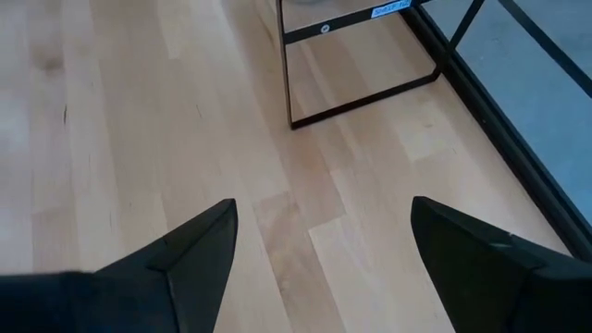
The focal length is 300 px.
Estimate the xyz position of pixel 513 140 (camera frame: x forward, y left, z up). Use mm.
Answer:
(335, -245, 29)

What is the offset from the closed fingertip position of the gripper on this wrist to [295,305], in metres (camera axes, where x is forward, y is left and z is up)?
(0.181, 0.011, -0.116)

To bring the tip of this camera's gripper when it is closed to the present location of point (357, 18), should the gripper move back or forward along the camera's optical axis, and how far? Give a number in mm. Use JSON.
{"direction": "forward", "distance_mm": 138}

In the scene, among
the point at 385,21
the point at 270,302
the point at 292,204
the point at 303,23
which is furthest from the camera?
the point at 385,21

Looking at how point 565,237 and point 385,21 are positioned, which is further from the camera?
point 385,21

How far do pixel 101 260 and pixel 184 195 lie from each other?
10.5cm

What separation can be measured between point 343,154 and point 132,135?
25.7 centimetres

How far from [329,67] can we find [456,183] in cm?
21.2

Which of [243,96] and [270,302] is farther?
[243,96]

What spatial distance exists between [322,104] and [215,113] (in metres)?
0.135

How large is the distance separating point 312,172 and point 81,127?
0.293 meters

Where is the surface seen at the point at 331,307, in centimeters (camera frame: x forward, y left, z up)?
(28.9, -3.5, -13.6)

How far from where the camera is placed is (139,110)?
15.05 inches

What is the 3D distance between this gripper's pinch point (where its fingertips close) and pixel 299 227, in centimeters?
21.6

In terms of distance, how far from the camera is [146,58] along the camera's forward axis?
1.363 ft

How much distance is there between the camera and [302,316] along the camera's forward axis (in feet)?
0.941

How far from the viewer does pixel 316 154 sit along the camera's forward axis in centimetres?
35.3

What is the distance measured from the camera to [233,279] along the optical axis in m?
0.301

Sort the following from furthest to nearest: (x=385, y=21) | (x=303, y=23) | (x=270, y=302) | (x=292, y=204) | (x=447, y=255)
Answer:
(x=385, y=21), (x=292, y=204), (x=270, y=302), (x=303, y=23), (x=447, y=255)

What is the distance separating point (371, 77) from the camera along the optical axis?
0.393 m

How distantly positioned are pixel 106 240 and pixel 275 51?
1.013 ft

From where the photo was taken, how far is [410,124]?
0.365 meters

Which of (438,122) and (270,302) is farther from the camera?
(438,122)

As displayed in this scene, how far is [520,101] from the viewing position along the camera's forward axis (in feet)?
4.289

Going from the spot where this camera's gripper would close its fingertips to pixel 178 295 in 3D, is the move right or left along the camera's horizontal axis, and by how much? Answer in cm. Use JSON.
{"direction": "left", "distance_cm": 3.5}

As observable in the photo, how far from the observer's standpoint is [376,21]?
432 mm

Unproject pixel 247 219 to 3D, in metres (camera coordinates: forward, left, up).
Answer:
(0.324, 0.052, -0.057)
